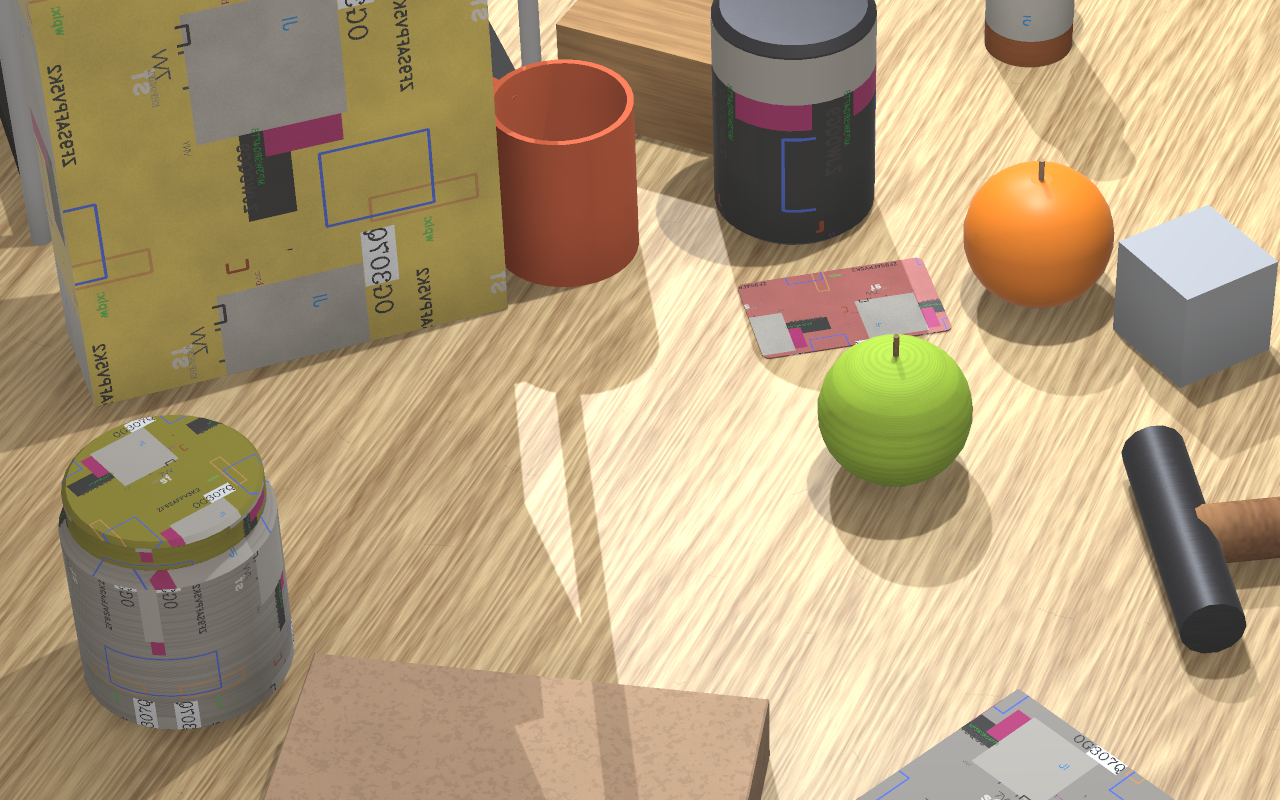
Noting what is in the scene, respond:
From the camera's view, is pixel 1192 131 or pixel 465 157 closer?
pixel 465 157

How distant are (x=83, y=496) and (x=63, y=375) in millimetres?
225

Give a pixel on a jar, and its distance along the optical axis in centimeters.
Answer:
(176, 572), 139.5 centimeters

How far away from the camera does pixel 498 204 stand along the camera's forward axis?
1.61 meters

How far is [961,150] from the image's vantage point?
1.73m

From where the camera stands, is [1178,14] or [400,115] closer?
[400,115]

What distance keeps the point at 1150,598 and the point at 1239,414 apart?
0.12 metres

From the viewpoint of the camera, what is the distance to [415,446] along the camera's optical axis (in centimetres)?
157.8

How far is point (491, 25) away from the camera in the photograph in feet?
5.88

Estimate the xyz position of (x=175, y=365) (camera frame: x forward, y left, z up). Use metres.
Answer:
(1.605, 0.203, 0.015)

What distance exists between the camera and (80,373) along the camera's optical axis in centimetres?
162.3

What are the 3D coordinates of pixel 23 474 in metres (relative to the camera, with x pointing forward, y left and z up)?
(1.572, 0.264, -0.032)

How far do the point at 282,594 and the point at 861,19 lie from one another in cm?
38.5

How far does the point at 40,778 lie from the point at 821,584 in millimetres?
324

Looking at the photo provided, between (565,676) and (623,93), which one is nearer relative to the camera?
(565,676)

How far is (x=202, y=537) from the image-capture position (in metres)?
1.39

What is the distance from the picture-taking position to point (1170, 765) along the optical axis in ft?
4.66

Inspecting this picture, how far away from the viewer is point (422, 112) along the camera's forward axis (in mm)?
1567

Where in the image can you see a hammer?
(1196,537)
